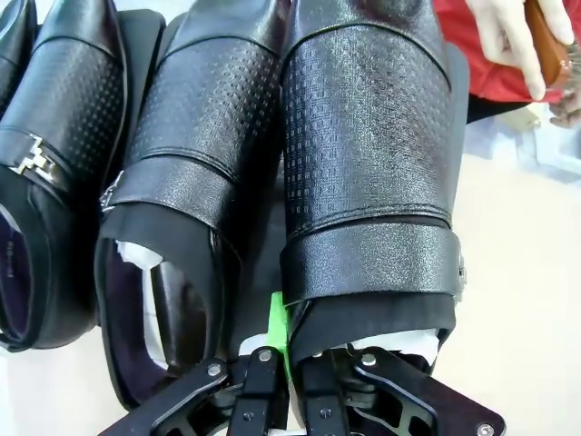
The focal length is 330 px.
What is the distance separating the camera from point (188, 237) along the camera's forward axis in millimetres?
123

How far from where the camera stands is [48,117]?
0.487ft

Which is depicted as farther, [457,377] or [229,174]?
[457,377]

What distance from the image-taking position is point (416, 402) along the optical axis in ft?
0.246

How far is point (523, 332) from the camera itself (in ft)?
0.915

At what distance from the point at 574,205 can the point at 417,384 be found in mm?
369

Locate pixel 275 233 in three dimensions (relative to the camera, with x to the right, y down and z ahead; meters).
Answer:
(-0.011, 0.007, 0.217)

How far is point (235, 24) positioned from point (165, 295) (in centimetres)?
15.9

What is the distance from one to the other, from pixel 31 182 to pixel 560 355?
0.513m

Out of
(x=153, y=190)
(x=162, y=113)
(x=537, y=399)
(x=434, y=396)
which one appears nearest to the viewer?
(x=434, y=396)

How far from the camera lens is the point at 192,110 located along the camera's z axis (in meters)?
0.140

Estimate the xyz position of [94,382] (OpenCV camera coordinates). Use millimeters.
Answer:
(-221, 179, 293)

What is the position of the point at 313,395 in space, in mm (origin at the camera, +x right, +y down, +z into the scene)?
(6, 48, 82)

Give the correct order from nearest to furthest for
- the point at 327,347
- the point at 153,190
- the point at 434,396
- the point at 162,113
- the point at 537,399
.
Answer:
the point at 434,396, the point at 327,347, the point at 153,190, the point at 162,113, the point at 537,399

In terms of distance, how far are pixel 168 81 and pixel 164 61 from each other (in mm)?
24

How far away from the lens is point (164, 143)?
0.441ft

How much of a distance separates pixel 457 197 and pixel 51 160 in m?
0.330

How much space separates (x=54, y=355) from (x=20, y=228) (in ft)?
0.847

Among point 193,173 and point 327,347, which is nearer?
point 327,347

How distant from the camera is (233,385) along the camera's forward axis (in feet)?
0.308

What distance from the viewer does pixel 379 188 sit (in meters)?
0.101

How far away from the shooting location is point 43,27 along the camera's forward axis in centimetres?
16.4

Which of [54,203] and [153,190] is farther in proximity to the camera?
[54,203]
